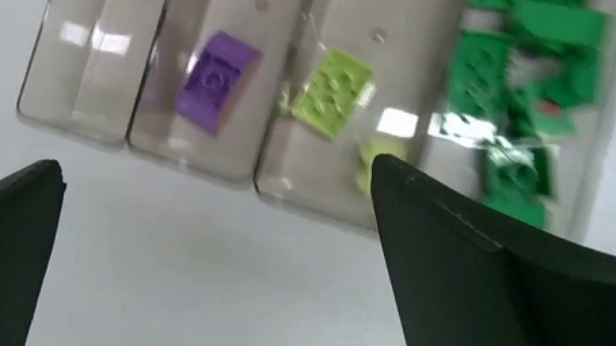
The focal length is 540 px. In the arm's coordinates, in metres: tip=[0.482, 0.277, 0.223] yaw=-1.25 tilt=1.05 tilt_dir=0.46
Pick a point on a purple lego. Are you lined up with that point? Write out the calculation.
Purple lego: pixel (224, 61)
Spot straight below the gripper: (303, 178)
Offset right in the image ≈ -0.044 m
Offset up in the image ≈ 0.073 m
Image right, in the arm's axes = (cos(yaw), sin(yaw)) = (cos(-1.25), sin(-1.25)) = (0.315, -0.949)
Image up, in the arm's axes = (-sin(yaw), cos(yaw)) = (0.949, 0.315)
Move = offset right · image right + offset up · image up = -0.044 · (0.315, -0.949) + 0.073 · (0.949, 0.315) = (0.055, 0.065) m
New position = tip + move = (0.482, 0.277) + (0.055, 0.065) = (0.537, 0.342) m
Length of the move = √(0.055² + 0.065²) = 0.085 m
Lined up (within 0.02 m)? 0.085 ≥ 0.02, so no
